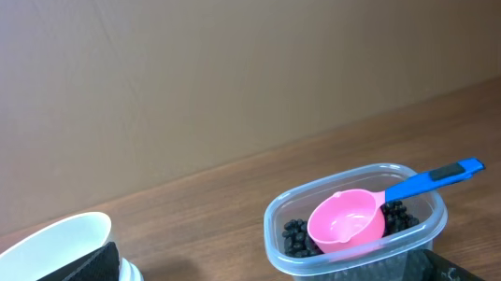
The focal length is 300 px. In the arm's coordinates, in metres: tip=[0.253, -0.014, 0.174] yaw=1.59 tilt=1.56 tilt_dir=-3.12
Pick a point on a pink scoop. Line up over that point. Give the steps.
Pink scoop: pixel (347, 221)
Spot straight below the gripper: below the picture
Gap right in the picture ≈ 0.038 m
Gap up in the picture ≈ 0.179 m
Picture right, in the arm's axes = (cos(yaw), sin(yaw)) = (cos(1.59), sin(1.59)) = (-0.019, 1.000)
Picture up, in the arm's axes = (-sin(yaw), cos(yaw)) = (-1.000, -0.019)
Move = gap right · picture right + gap up · picture up = 0.038 · (-0.019, 1.000) + 0.179 · (-1.000, -0.019) = (-0.180, 0.035) m
New position = tip + move = (0.253, -0.014) + (-0.180, 0.035) = (0.073, 0.021) m
Distance to move = √((-0.180)² + 0.035²) = 0.183 m
Lined up already (within 0.02 m)? 0.183 ≥ 0.02, so no
